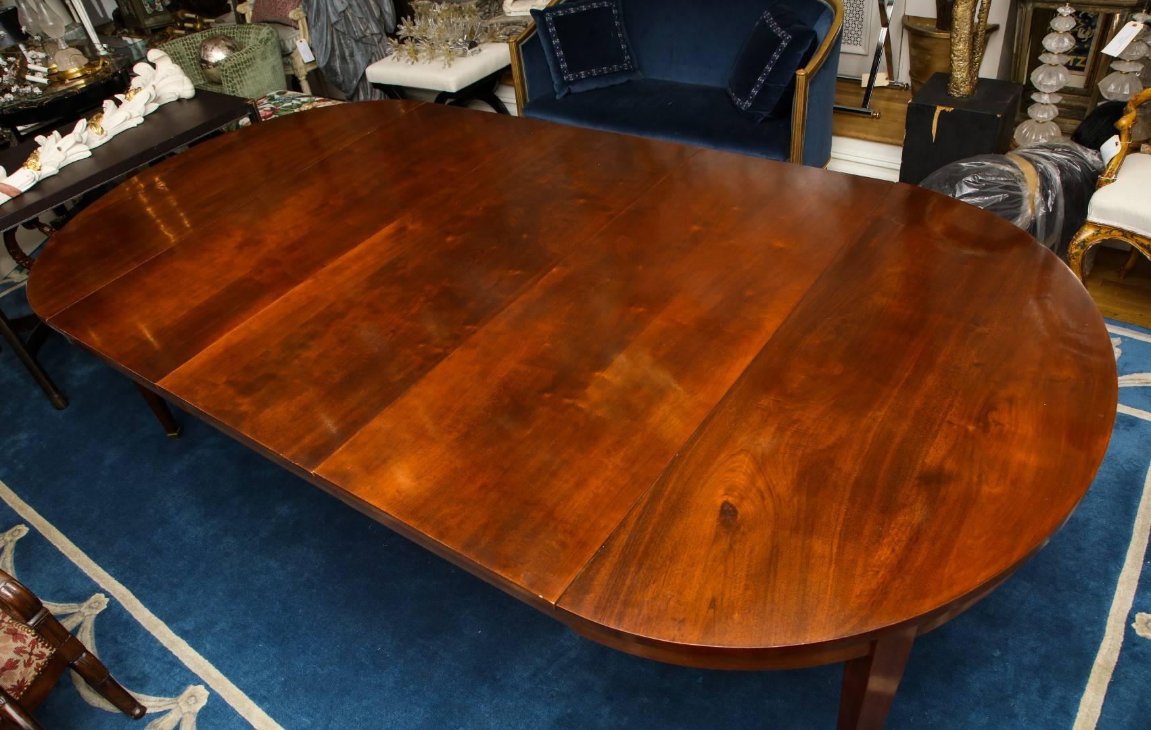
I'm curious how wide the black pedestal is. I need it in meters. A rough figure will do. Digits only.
0.3
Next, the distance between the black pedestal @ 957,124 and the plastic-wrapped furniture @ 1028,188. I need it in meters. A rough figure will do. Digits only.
0.5
